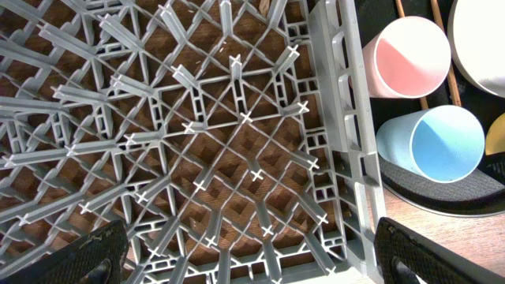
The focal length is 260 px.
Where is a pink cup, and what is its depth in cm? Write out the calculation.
Pixel: (407, 52)
Endpoints: (406, 16), (406, 98)
Span in the image = 98 - 16 = 82 px
Real span ≈ 7.6 cm
Distance from the camera = focal length · real span / span in the image = 260 · 7.6 / 82 = 24.1 cm
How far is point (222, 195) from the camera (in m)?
0.32
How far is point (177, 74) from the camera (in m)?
0.25
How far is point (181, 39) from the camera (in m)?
0.29
